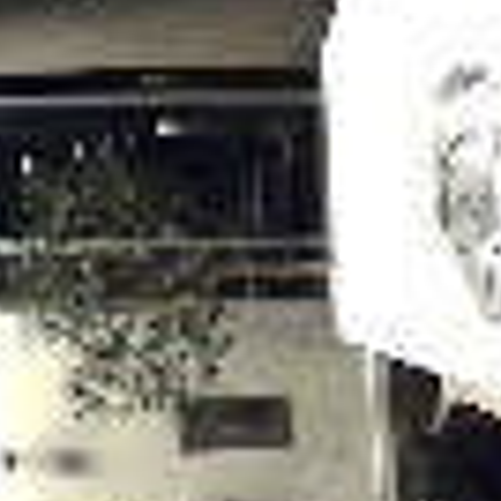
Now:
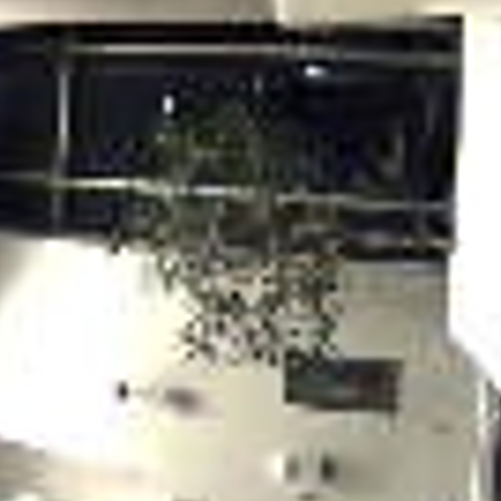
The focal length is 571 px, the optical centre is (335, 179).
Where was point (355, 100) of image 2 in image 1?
[207, 152]
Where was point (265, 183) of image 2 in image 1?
[136, 228]
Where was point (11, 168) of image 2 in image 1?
out of view
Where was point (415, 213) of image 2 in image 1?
[284, 249]
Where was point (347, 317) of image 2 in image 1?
[233, 351]
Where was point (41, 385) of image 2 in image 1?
out of view
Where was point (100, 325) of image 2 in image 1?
out of view
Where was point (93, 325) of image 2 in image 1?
out of view
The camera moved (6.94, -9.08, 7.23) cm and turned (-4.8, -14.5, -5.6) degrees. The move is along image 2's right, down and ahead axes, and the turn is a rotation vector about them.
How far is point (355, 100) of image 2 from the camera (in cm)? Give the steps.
Match in image 1: (207, 152)
Lens distortion: small
With the camera's turn undone = (207, 152) rotated by (4.8, 14.5, 5.6) degrees = (359, 100)
Shift in x = 359 - 355 = 4 px, too small to triangulate
Estimated depth ≈ 400.4 cm
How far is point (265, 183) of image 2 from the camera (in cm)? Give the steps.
Match in image 1: (136, 228)
Lens distortion: too large to triangulate
Estimated depth ≈ 289.8 cm
